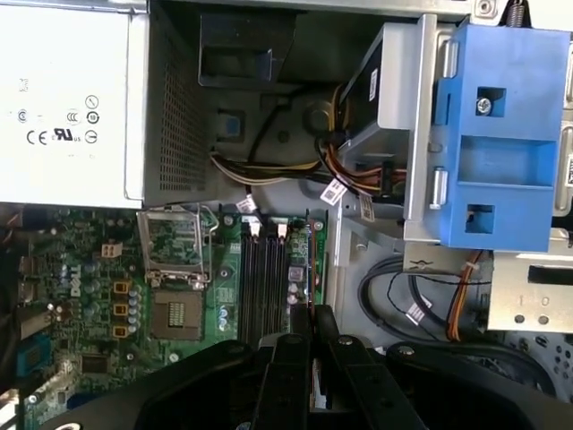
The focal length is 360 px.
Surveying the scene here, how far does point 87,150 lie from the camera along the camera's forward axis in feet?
0.459

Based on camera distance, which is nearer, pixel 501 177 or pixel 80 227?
pixel 501 177

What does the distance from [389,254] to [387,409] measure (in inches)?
9.10

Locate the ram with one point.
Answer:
(309, 270)

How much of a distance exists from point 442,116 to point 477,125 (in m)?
0.013

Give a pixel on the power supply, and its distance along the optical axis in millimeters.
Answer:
(63, 99), 138 millimeters

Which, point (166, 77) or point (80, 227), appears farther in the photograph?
point (80, 227)

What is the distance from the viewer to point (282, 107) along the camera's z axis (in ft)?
0.942

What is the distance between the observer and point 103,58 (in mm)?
137

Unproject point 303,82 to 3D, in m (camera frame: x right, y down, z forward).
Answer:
(0.013, -0.108, 0.280)

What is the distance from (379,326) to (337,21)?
23.9cm

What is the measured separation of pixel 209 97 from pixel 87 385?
0.844 ft

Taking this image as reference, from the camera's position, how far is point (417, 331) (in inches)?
11.81

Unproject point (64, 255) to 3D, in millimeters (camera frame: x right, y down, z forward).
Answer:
(-181, 30, 285)

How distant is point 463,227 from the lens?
0.133m

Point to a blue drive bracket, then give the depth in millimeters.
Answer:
(491,134), 130 millimeters

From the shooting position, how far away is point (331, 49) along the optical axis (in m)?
0.184

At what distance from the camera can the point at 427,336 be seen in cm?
29.8

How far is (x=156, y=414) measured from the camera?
8.4 centimetres

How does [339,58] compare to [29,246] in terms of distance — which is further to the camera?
[29,246]
